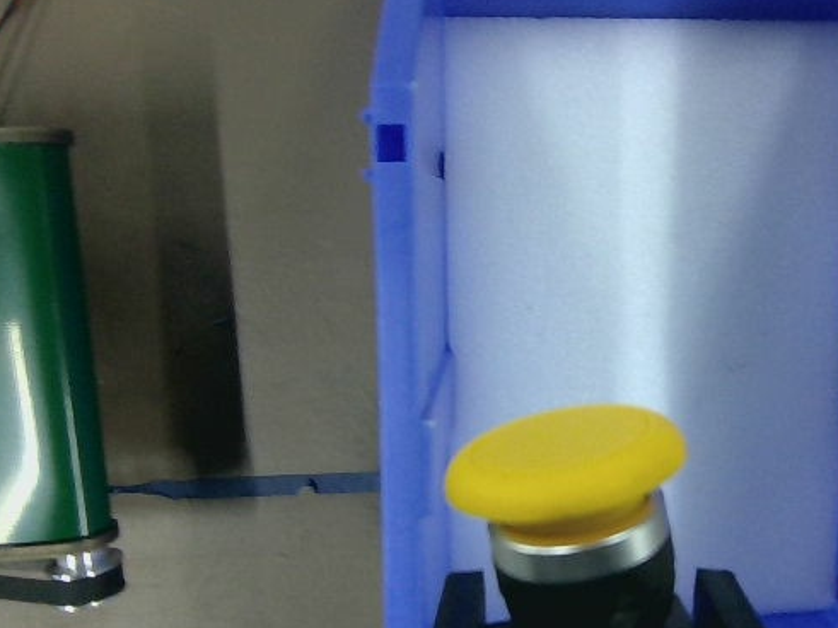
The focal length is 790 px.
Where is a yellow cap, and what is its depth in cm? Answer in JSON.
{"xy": [570, 470], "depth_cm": 12.7}
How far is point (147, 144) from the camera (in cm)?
34.8
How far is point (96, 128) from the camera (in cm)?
34.6
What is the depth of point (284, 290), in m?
0.360
